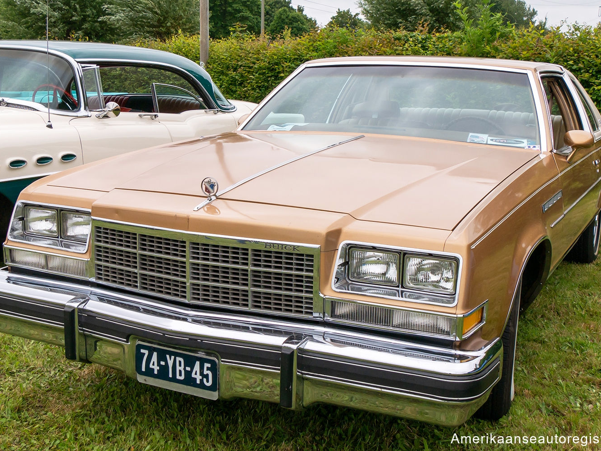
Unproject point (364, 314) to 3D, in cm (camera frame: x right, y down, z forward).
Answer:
(21, 29, 192)

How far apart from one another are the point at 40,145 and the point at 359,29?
8.23m

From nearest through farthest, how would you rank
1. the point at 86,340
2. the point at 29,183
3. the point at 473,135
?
the point at 86,340 → the point at 473,135 → the point at 29,183

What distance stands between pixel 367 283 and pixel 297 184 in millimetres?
521

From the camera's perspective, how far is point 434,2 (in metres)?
26.6

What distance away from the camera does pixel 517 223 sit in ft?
7.31

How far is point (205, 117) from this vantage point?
542cm

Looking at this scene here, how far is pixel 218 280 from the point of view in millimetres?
2052

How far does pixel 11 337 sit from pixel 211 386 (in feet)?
5.57

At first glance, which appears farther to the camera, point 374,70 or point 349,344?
point 374,70

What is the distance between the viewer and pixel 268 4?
66741 millimetres

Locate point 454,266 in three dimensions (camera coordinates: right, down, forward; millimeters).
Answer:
(488, 130, 1836)

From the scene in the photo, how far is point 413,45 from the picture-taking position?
393 inches

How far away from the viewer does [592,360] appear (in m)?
3.07

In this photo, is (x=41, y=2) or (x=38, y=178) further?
(x=41, y=2)

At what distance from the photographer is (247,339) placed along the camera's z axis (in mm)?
1940

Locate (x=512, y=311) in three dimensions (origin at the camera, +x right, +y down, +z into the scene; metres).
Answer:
(0.83, 0.33, 2.27)

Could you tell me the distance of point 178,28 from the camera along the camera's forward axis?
24.1m

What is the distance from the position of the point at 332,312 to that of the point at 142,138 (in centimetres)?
319

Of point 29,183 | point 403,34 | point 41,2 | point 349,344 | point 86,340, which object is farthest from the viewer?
point 41,2

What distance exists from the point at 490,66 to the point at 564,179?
0.76m

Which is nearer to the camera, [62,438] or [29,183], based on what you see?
[62,438]

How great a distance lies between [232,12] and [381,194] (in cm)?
5415
